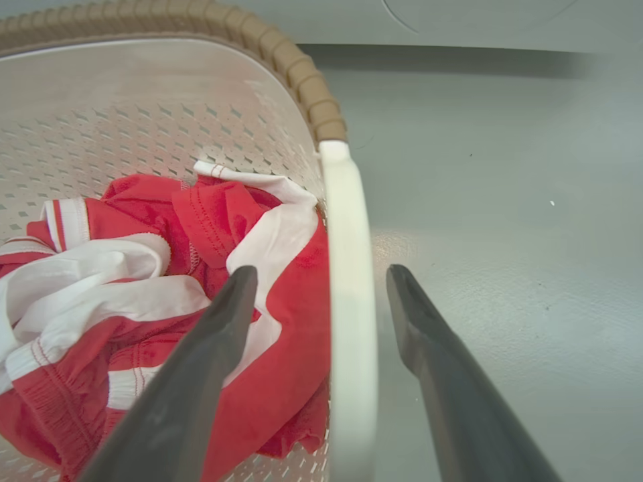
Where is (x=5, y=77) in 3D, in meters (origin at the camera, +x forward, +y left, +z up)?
(0.171, 0.160, 0.083)

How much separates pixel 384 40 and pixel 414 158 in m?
0.091

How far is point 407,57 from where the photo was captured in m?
0.235

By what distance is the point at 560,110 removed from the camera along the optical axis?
202 millimetres

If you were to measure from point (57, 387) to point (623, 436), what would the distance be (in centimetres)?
29.2

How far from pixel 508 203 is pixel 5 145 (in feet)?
1.012

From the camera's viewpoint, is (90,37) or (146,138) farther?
(146,138)

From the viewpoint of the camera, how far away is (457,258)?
7.85 inches

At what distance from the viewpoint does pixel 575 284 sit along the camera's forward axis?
18.0cm

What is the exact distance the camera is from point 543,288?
184 millimetres

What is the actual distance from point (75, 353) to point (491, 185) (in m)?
0.247

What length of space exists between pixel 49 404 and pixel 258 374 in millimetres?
104

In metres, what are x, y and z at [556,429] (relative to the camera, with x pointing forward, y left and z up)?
(0.165, -0.129, -0.103)

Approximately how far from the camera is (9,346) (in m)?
0.158

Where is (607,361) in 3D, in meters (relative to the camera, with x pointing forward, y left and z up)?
(0.167, -0.157, -0.066)

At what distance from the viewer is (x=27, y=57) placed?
0.159 m

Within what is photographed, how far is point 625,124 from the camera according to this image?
0.191 m

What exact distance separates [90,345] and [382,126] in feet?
0.697

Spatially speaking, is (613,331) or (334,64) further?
(334,64)

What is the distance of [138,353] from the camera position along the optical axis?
0.166 metres

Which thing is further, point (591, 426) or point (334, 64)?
point (334, 64)
